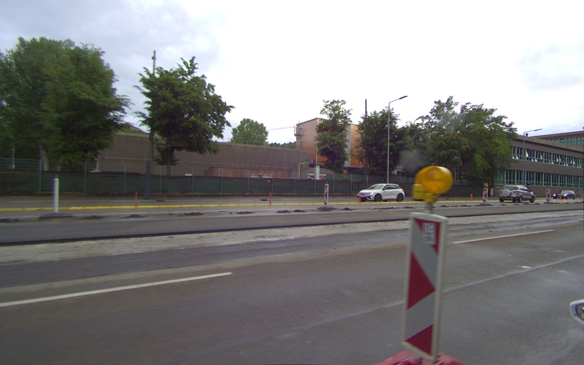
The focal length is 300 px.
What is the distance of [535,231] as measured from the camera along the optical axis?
9.97 meters

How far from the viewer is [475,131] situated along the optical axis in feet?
140

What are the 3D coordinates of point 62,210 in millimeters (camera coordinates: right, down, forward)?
(-9360, 994, 12074)

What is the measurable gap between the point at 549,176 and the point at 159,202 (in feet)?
243

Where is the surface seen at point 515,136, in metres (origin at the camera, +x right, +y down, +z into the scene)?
(39.33, -8.31, 53.24)

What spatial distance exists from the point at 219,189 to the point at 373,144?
1928 centimetres

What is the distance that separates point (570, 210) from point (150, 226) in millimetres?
22843

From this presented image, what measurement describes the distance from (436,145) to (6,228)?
45.2m

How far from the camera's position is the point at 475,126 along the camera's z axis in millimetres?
42266

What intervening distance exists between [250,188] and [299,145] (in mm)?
33726

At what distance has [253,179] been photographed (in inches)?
1114

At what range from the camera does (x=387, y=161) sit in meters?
36.2

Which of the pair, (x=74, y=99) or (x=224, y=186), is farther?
(x=224, y=186)

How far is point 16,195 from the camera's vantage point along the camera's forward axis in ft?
63.7

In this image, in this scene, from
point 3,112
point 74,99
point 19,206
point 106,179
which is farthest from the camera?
point 3,112

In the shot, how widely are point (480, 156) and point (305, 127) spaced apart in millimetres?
29798

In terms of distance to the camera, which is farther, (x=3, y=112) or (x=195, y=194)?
(x=3, y=112)

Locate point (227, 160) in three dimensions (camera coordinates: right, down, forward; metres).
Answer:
(-10.55, -3.73, 47.58)

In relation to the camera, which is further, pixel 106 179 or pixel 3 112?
pixel 3 112

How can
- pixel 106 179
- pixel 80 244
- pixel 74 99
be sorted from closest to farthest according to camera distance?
pixel 80 244 < pixel 74 99 < pixel 106 179

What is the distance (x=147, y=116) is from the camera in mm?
23690

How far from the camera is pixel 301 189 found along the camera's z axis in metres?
31.1

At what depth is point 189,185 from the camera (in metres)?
25.4
